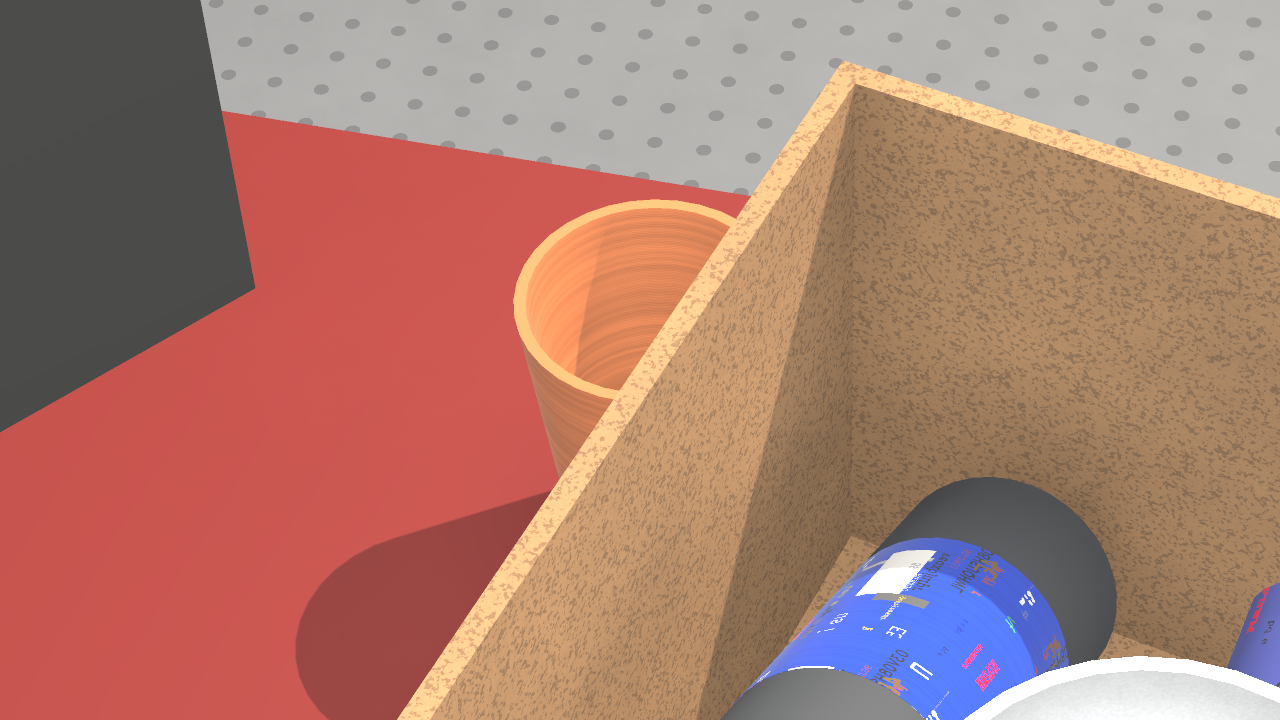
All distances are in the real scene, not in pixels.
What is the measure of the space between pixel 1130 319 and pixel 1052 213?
34mm

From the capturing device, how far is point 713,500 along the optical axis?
0.761 m

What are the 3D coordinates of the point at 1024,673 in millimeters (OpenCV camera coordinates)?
(89, 73, 762)

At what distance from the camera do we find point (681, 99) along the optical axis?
1929 millimetres

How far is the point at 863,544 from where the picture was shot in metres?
0.879

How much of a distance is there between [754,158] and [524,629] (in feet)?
4.052

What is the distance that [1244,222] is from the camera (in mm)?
728

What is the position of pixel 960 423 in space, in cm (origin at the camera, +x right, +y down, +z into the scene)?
(8.1, 1.6, 82.5)

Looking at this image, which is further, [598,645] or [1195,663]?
[598,645]

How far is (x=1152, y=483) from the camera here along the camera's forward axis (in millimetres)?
806

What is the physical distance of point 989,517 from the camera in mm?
801

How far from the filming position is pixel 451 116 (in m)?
1.928

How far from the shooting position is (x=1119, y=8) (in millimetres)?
1965

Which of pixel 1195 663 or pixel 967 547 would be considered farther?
pixel 967 547

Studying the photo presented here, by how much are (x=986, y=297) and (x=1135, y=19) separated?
1205 millimetres

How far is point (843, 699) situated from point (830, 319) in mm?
120

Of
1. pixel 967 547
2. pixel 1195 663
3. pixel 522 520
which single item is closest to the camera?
pixel 1195 663

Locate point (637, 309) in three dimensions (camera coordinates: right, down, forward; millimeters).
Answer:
(-1, -13, 863)

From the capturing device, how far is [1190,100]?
6.268ft

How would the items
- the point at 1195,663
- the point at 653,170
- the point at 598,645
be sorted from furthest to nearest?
the point at 653,170
the point at 598,645
the point at 1195,663

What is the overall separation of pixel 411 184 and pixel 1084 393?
0.263m

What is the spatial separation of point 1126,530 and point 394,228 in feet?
0.839

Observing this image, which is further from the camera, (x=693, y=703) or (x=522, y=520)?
(x=522, y=520)
